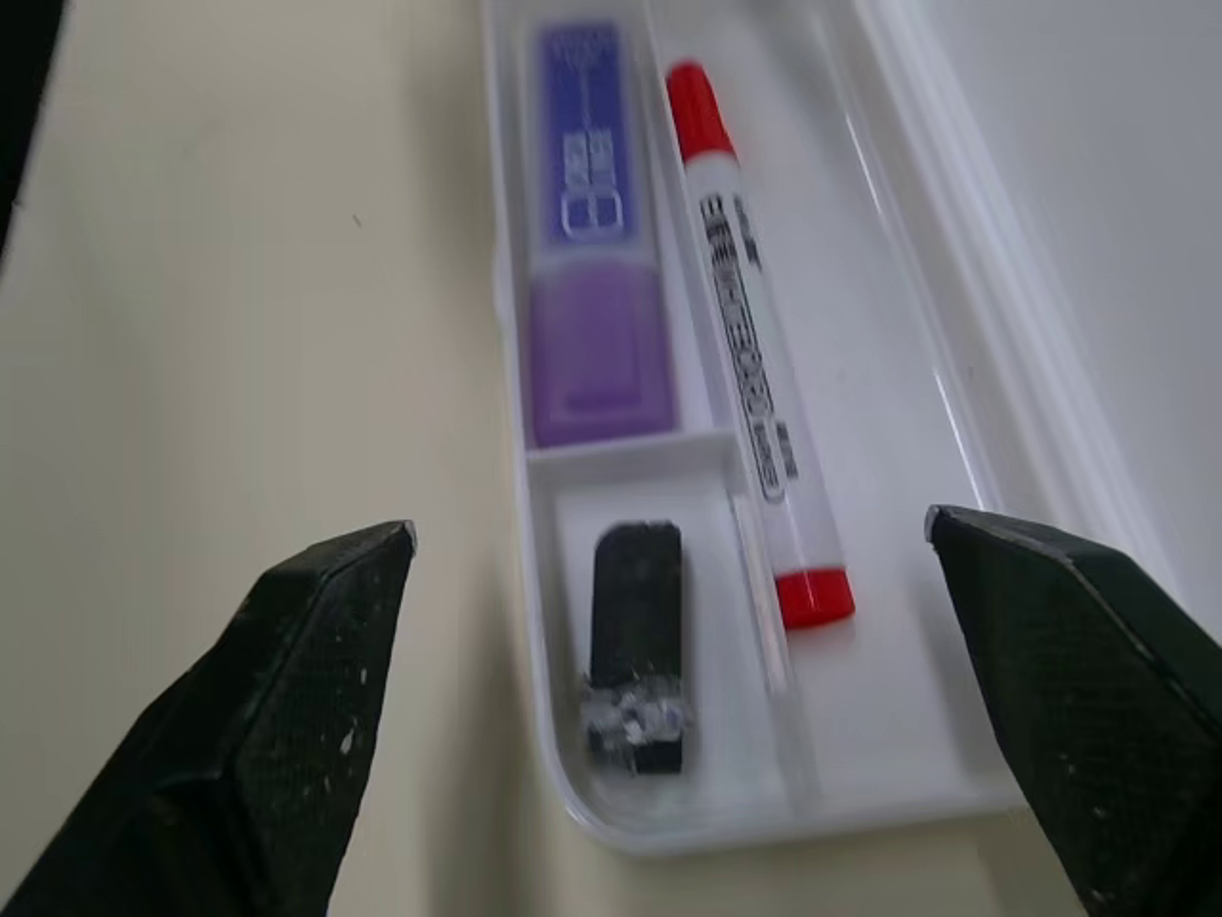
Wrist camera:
Do you know how wide the red marker at [791, 495] is? Give it in cm. Answer in a sentence.
It measures about 1.2 cm.
What is the true 3D distance from the red marker at [791, 495] to the purple marker at [600, 344]? Give it in cm. Tell me briefly.
Best guess: 4.6 cm.
What's the z-distance of the red marker at [791, 495] from the camera? Give it in cm. Answer in a sentence.
It's about 13.9 cm away.
I'd like the distance from the camera to the purple marker at [600, 344]. Give it in cm. Tell me briefly.
14.5 cm or so.
